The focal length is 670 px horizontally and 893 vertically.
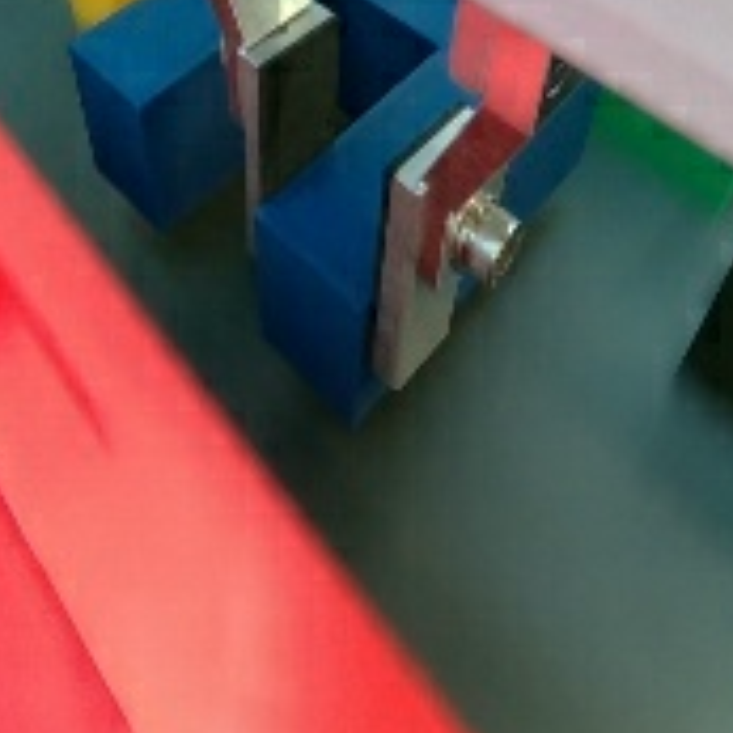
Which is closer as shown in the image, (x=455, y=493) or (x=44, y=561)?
(x=44, y=561)

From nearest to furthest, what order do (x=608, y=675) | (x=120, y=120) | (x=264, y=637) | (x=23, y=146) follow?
1. (x=264, y=637)
2. (x=608, y=675)
3. (x=120, y=120)
4. (x=23, y=146)

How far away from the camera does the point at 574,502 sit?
0.535 feet

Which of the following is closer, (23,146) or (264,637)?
(264,637)

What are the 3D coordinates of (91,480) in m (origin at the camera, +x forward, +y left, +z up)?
(0.094, 0.041, -0.013)

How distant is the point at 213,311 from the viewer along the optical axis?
0.605 feet

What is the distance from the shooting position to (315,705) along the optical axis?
0.268ft

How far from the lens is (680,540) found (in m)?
0.16

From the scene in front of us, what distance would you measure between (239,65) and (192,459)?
0.224 ft

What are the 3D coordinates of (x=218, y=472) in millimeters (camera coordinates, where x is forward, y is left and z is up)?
(97, 22, -12)

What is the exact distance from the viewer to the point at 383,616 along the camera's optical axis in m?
0.14

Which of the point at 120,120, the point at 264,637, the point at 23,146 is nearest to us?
the point at 264,637

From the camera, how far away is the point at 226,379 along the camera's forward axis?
0.17 metres

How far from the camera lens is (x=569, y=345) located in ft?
0.62

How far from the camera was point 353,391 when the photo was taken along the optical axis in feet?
0.50

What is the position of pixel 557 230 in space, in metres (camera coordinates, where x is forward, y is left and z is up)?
(0.210, -0.057, 0.031)

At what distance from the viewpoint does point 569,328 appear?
0.19m

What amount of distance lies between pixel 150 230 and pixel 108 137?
2.5 cm

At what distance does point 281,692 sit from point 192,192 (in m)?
0.14

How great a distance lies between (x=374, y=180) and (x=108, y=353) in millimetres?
72

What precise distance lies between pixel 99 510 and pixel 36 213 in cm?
5.3

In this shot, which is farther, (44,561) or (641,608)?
(641,608)

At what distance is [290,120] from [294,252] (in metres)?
0.02
